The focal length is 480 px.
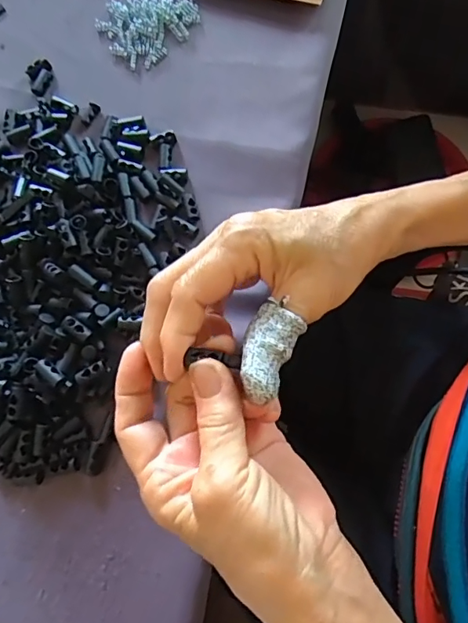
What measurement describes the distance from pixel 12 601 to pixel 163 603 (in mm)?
85

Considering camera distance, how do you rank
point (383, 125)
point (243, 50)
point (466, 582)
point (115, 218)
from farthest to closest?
point (383, 125) > point (243, 50) > point (115, 218) > point (466, 582)

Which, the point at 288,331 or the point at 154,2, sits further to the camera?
the point at 154,2

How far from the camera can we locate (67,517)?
301mm

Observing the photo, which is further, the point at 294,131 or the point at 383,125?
the point at 383,125

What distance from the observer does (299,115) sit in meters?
0.333

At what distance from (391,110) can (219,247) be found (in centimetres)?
64.8

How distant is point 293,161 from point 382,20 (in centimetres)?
34.6

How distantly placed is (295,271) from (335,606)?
0.140 meters

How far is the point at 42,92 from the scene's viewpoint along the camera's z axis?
35.6 cm

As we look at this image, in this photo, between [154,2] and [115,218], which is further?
[154,2]

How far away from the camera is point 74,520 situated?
301mm

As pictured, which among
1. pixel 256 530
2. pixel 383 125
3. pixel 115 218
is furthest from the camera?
pixel 383 125

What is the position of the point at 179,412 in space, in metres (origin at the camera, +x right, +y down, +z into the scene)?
(-0.025, 0.049, 0.245)

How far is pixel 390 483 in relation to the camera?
0.382 meters

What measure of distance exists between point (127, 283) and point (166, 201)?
0.200 feet

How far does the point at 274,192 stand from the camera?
1.059 feet

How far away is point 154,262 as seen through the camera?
1.041ft

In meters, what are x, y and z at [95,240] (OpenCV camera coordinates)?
(-0.086, -0.046, 0.312)

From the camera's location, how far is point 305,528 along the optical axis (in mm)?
206

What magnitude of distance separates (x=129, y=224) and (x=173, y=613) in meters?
0.231

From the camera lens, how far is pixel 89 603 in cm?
29.1

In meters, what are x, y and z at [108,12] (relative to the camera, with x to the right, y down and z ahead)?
(-0.095, -0.231, 0.365)
